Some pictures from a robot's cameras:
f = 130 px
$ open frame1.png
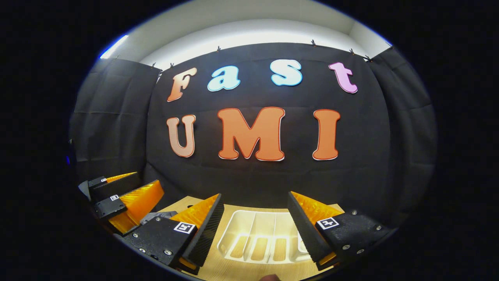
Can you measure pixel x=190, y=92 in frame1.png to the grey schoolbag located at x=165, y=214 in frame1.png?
I'd say 0.893m.
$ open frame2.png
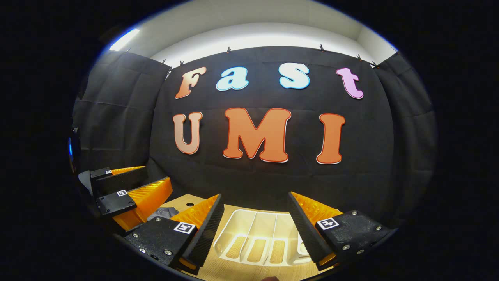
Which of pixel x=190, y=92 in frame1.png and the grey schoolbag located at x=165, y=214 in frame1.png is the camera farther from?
Pixel x=190, y=92 in frame1.png is farther.
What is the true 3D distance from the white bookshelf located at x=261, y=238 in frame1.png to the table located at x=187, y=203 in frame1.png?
Roughly 0.611m.
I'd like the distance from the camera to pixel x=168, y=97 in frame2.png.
Its depth is about 0.838m.
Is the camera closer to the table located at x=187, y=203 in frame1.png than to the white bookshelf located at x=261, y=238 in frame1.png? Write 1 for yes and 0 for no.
0
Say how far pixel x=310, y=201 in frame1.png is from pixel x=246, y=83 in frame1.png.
Straight line: 0.707m.
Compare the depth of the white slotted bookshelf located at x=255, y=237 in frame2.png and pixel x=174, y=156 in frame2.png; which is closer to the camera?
That's the white slotted bookshelf located at x=255, y=237 in frame2.png.
